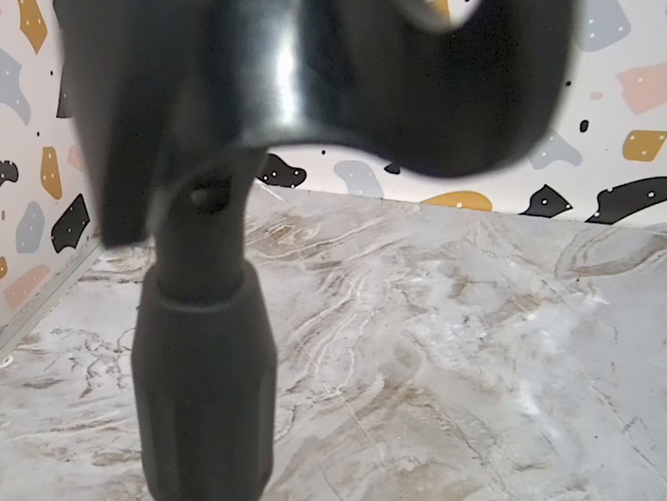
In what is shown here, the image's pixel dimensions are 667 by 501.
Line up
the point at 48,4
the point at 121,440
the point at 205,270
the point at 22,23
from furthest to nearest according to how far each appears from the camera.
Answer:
1. the point at 48,4
2. the point at 22,23
3. the point at 121,440
4. the point at 205,270

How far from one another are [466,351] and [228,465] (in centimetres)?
25.3

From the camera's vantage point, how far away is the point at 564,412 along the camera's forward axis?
0.301m

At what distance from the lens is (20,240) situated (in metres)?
0.390

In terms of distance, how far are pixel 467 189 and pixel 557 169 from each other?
0.056m

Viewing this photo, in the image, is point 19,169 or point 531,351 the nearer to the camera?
point 531,351

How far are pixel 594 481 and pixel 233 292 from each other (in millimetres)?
233

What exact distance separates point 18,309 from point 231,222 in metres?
0.384

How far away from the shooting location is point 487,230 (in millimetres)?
444

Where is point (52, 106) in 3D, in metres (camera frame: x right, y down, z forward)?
(-0.209, -0.104, 0.418)

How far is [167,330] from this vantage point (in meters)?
0.081

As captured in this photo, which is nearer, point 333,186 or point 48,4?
point 48,4

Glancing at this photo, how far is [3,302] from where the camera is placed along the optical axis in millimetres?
373

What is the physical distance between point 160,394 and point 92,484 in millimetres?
177

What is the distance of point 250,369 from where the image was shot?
8.6 centimetres

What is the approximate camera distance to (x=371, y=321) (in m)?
0.346

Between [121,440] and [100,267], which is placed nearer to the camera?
[121,440]

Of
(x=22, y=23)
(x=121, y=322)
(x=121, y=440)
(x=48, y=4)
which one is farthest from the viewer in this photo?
(x=48, y=4)

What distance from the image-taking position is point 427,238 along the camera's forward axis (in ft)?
1.409

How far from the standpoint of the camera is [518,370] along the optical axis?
322 millimetres

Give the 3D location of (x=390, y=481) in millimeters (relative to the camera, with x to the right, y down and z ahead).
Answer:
(23, 91, 252)

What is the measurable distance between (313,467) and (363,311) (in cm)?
11.5

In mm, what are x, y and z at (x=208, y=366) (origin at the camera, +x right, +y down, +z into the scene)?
(-18, 16, 82)
